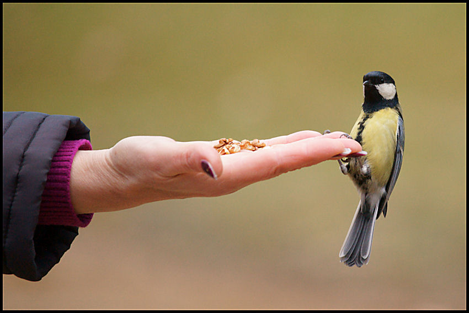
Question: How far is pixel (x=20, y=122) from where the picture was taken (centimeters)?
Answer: roughly 32.2 centimeters

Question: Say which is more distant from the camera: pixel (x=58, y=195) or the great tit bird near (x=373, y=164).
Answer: the great tit bird near (x=373, y=164)

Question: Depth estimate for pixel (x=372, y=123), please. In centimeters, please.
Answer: roughly 43.3 centimeters

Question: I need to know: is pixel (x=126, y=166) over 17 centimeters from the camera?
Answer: yes

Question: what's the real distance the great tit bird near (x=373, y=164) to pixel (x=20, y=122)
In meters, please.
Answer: roughly 0.250 meters

